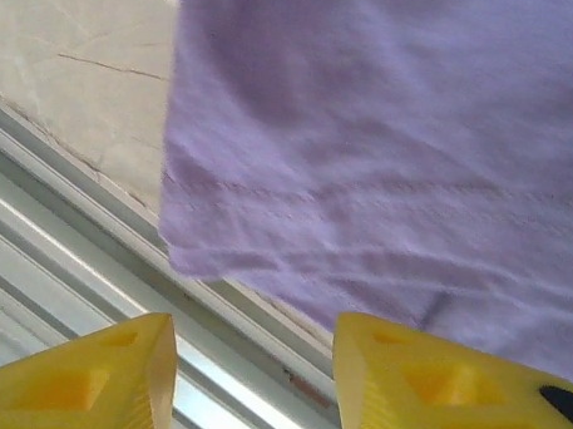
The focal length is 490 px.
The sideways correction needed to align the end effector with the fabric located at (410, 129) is 0.038 m to the right.
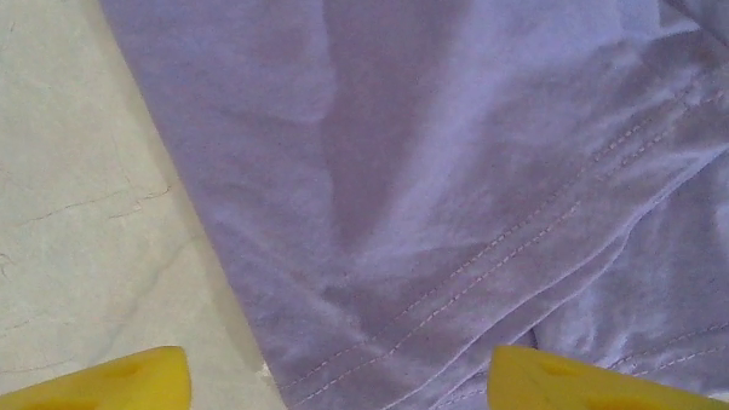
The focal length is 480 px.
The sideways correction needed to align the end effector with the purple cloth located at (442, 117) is 0.034 m to the right.
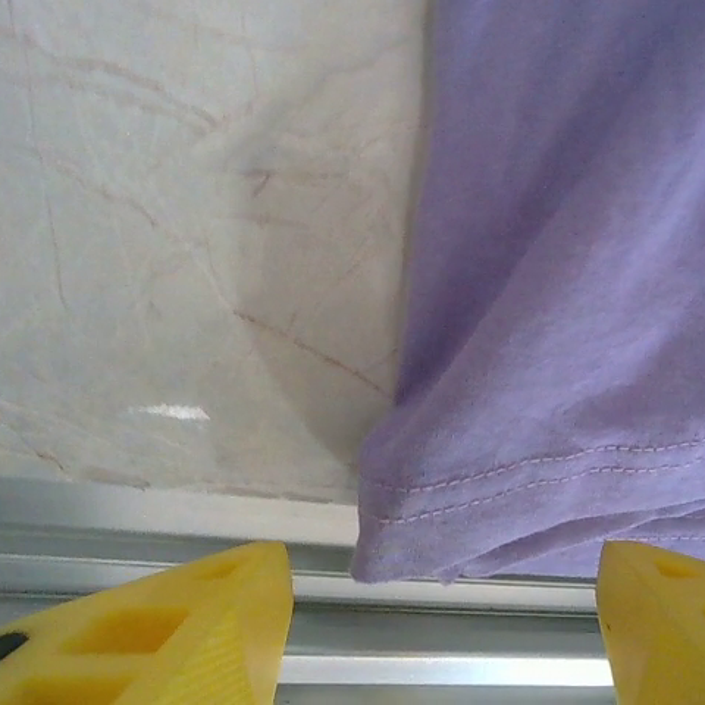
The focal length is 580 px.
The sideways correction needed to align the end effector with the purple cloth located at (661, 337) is 0.050 m to the right.
